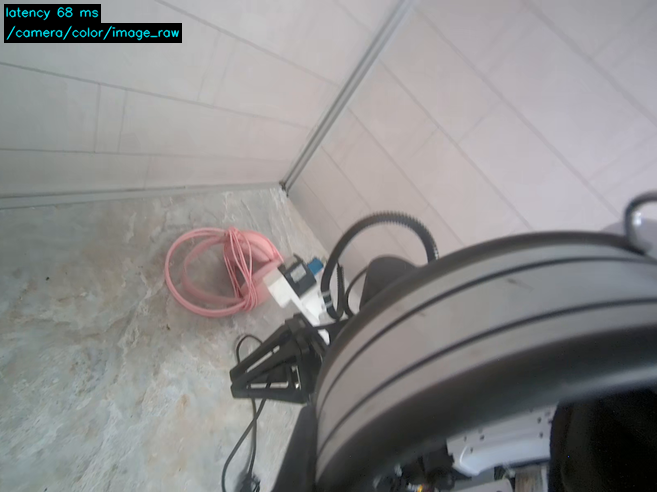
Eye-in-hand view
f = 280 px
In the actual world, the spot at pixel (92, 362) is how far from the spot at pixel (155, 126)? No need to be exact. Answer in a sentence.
As the crow flies, the spot at pixel (92, 362) to the spot at pixel (155, 126) is 16 inches.
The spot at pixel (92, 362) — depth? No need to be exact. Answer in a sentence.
In camera coordinates, the spot at pixel (92, 362) has a depth of 14 inches.
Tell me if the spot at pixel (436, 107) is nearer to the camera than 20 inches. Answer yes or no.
no
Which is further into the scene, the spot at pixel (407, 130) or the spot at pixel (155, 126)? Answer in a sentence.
Between the spot at pixel (155, 126) and the spot at pixel (407, 130), the one that lies farther from the camera is the spot at pixel (407, 130).
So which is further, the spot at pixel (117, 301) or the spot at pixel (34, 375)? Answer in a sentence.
For the spot at pixel (117, 301) versus the spot at pixel (34, 375), the deeper object is the spot at pixel (117, 301).
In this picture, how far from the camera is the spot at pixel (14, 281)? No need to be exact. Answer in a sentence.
From the lens, the spot at pixel (14, 281) is about 14 inches away.
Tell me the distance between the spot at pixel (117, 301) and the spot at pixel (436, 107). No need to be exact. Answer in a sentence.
The vector from the spot at pixel (117, 301) to the spot at pixel (436, 107) has a length of 31 inches.
